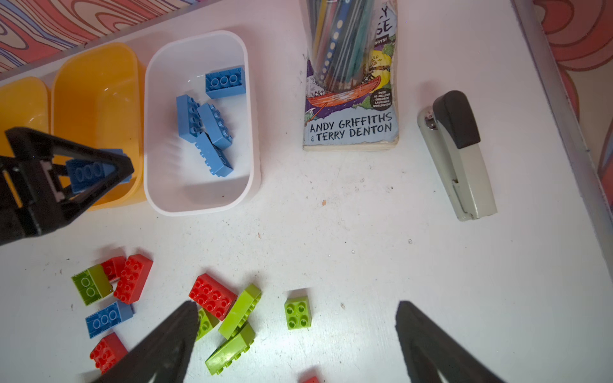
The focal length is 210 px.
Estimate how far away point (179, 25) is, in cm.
40.8
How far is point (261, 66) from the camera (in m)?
0.366
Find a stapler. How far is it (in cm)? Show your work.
Location: (460, 159)
Endpoints: (437, 98), (485, 216)
Size in the image = sqrt((485 - 437)**2 + (216 - 98)**2) = 127 px
Actual size ~ 14.4 cm
Distance = focal length * actual size / size in the image = 210 * 14.4 / 127 = 23.8 cm
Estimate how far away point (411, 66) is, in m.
0.320
